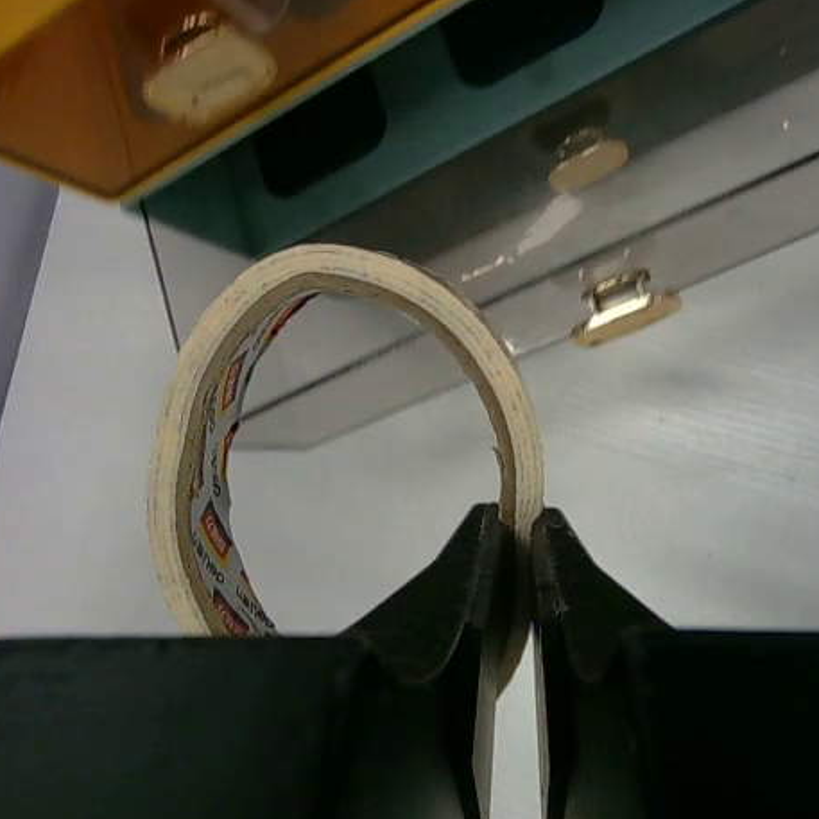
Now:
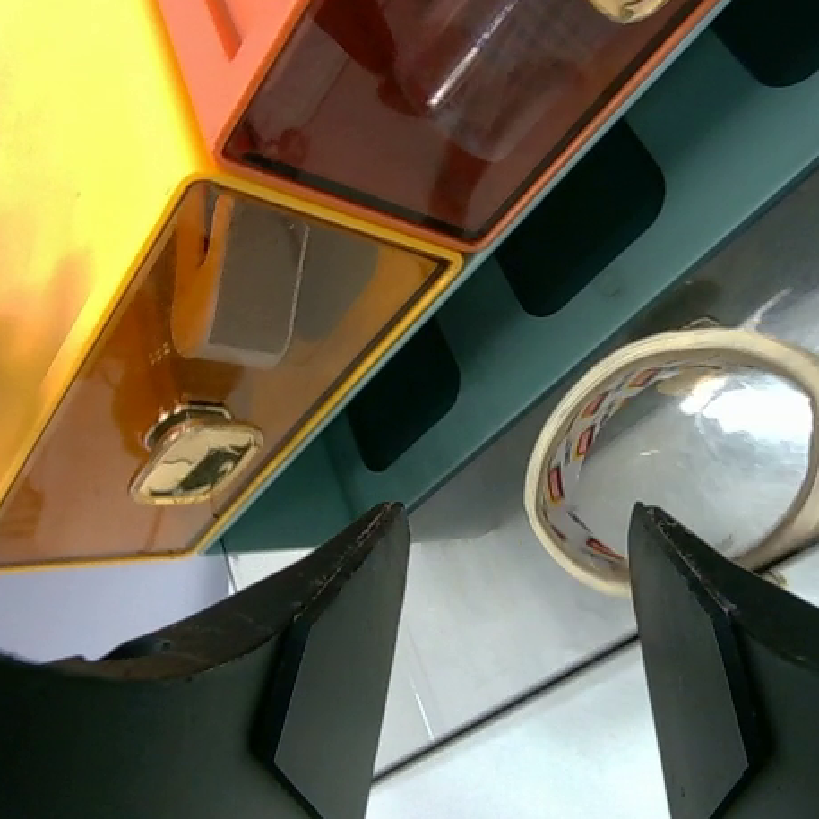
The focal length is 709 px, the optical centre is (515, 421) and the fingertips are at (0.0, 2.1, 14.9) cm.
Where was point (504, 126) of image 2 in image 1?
out of view
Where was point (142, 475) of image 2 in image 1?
[153, 80]
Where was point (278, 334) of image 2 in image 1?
out of view
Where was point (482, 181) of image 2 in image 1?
out of view
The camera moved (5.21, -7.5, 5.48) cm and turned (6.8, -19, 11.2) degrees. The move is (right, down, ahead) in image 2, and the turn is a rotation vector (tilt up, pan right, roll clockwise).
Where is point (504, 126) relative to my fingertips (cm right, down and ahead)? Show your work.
In image 1: out of view, so can't triangulate
Depth ≈ 14.8 cm
Right of the camera = (x - centre x) * depth / focal length = (504 - 515) * 14.8 / 709 = -0.2 cm
Down from the camera = (y - centre y) * depth / focal length = (126 - 421) * 14.8 / 709 = -6.2 cm
From the fingertips = (right, down, depth) - fingertips = (-0.2, -6.2, 14.8) - (0.0, 2.1, 14.9) = (-0.2, -8.3, -0.1) cm
Between the fingers? no
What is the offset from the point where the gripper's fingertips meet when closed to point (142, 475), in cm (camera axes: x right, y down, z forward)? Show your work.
In image 1: (153, 80)
Lens distortion: small
Corrected for the turn = (153, 80) rotated by (-6.8, 19, -11.2) degrees = (381, 252)
Shift in x = 381 - 142 = 239 px
Pixels from centre = 381 - 515 = -134 px
Depth = (focal length * move right - pixels from centre * move ahead) / shift = (709 * 5.21 - (-134) * 5.48) / 239 = (3693.89 - (-734.32)) / 239 = 4428.21 / 239 = 18.5 cm
Right of the camera = (x - centre x) * depth / focal length = (142 - 515) * 18.5 / 709 = -9.7 cm
Down from the camera = (y - centre y) * depth / focal length = (475 - 421) * 18.5 / 709 = 1.4 cm
From the fingertips = (right, down, depth) - fingertips = (-9.7, 1.4, 18.5) - (0.0, 2.1, 14.9) = (-9.7, -0.7, 3.6) cm
Between the fingers? no
